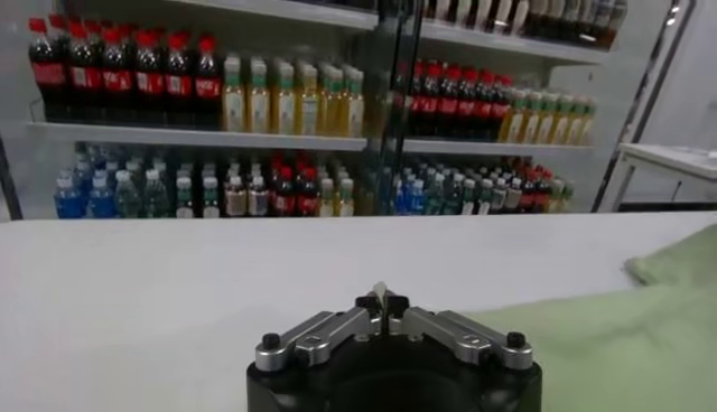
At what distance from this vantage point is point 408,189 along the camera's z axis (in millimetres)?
1336

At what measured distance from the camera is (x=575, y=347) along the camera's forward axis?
0.311 metres

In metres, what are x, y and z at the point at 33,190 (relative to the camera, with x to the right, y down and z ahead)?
(-0.872, -0.056, 0.979)

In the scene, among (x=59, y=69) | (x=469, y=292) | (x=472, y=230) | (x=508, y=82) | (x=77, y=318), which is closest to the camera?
(x=77, y=318)

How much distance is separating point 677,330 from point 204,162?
4.133ft

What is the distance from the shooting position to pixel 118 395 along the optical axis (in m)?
0.224

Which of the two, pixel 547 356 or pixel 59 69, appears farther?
pixel 59 69

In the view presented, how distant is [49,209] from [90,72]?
0.418 m

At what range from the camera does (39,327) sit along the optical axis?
0.261m

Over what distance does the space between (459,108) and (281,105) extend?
60.8 cm

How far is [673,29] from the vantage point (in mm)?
2183

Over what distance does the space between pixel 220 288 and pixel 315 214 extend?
36.67 inches

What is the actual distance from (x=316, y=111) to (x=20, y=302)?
93.9 cm

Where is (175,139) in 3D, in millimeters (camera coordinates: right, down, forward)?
(-501, -198, 1003)

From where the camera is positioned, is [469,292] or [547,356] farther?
[469,292]

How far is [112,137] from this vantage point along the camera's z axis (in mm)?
959

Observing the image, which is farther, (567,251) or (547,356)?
(567,251)

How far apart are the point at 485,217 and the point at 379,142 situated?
64.4 cm

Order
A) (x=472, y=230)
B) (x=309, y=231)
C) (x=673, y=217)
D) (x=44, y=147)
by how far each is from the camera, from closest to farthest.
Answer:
1. (x=309, y=231)
2. (x=472, y=230)
3. (x=673, y=217)
4. (x=44, y=147)

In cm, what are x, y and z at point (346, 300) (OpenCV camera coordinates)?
(-1.1, 8.0, 33.4)

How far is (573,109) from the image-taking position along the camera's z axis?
1425mm

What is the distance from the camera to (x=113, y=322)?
0.899 ft

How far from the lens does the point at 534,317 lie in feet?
1.129
